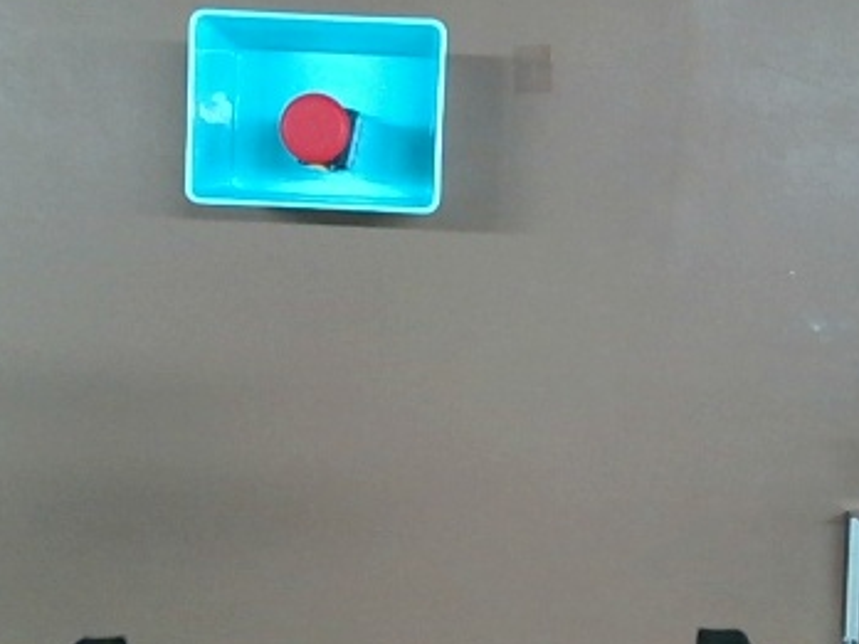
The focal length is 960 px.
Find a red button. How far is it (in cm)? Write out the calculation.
Position in the image: (314, 124)
Endpoints: (280, 130), (351, 130)
Apparent size = 351 − 280 = 71 px
Actual size ≈ 4.0 cm
Distance from the camera = focal length × actual size / apparent size = 960 × 4.0 / 71 = 54.1 cm
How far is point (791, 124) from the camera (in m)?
0.606
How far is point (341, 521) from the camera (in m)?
0.625
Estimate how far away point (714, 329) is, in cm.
61.6
